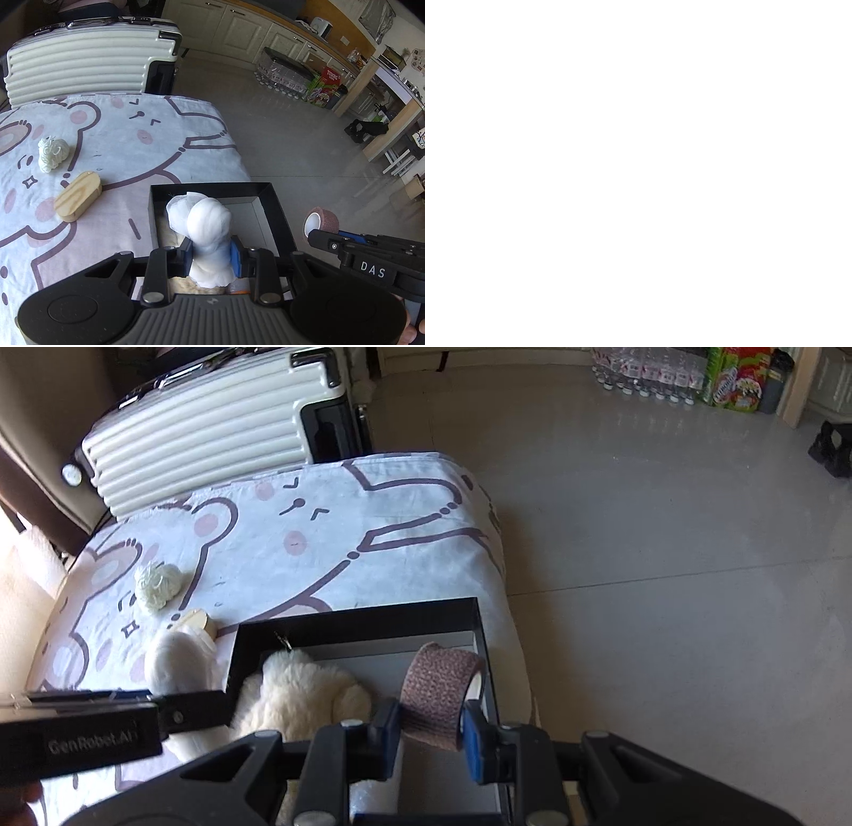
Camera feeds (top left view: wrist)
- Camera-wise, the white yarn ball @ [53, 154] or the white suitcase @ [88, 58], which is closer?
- The white yarn ball is nearer the lens.
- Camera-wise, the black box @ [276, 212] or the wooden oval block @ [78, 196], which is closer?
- The wooden oval block is nearer the lens.
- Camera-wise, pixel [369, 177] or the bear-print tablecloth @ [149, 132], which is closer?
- The bear-print tablecloth @ [149, 132] is nearer the lens.
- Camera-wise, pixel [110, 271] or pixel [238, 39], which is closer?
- Pixel [110, 271] is nearer the lens.
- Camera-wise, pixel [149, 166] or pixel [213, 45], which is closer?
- Pixel [149, 166] is nearer the lens.
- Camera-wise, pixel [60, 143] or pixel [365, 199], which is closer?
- Pixel [60, 143] is nearer the lens.
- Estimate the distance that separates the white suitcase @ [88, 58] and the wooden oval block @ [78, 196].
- Close to 33.2 cm.
